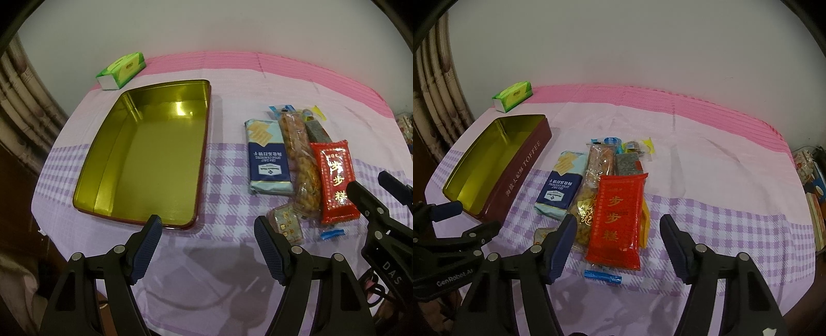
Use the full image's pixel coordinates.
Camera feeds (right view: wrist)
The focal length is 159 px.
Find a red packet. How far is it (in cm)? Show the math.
Location: (616, 219)
Edge pixels: (591, 218), (641, 222)
Apparent size = sqrt((641 - 591)^2 + (222 - 218)^2) = 50 px
Physical size ≈ 5.5 cm
Distance from the camera = focal length * physical size / apparent size = 159 * 5.5 / 50 = 17.5 cm
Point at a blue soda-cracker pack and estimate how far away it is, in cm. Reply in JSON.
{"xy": [557, 193], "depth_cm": 21.1}
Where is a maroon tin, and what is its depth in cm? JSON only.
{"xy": [516, 164], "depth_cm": 20.9}
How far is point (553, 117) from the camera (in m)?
0.324
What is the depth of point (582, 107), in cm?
34.2
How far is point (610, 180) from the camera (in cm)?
19.5
